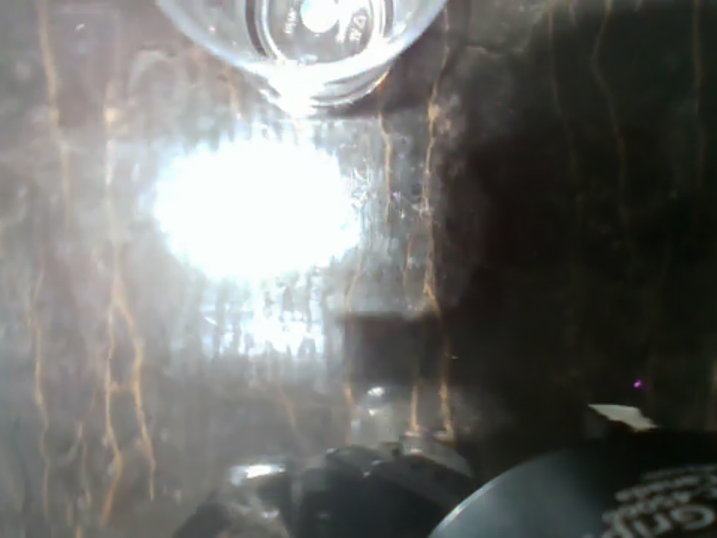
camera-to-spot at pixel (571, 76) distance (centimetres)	31
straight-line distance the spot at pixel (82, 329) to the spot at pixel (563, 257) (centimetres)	23
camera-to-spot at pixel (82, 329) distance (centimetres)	32
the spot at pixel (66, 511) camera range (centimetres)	33
